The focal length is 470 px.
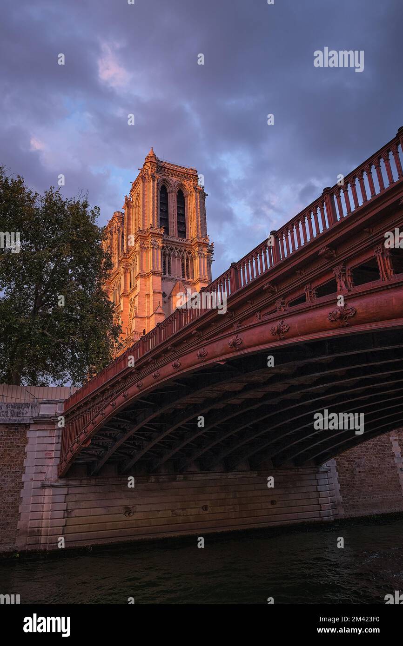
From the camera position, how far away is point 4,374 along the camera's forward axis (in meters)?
26.3

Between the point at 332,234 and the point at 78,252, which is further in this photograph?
the point at 78,252

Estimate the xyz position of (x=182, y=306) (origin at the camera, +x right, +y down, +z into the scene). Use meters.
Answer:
(-0.54, -0.48, 13.27)

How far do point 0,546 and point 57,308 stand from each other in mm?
12158

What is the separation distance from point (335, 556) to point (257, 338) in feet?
38.0

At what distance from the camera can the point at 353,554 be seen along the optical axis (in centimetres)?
1703

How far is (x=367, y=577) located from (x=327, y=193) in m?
11.5

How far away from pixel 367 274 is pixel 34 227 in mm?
22446

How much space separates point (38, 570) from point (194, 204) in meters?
60.2

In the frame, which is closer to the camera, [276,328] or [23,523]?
[276,328]

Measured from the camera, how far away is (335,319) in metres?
7.39

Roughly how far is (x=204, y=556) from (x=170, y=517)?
15.1 ft

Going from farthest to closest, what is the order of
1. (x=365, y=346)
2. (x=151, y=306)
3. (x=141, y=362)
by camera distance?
(x=151, y=306) → (x=141, y=362) → (x=365, y=346)

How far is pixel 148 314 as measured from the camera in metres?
59.8

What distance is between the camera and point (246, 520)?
24203mm

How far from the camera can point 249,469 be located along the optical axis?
979 inches

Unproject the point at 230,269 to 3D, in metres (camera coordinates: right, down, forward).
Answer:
(0.68, -1.26, 10.97)

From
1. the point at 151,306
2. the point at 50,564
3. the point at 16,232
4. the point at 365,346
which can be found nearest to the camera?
the point at 365,346

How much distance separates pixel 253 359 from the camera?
1223 centimetres

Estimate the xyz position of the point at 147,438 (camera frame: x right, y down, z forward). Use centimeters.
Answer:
(-228, 491, 1981)

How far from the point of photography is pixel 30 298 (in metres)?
27.0

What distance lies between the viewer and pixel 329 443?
24219 mm

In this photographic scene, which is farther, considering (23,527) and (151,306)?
(151,306)
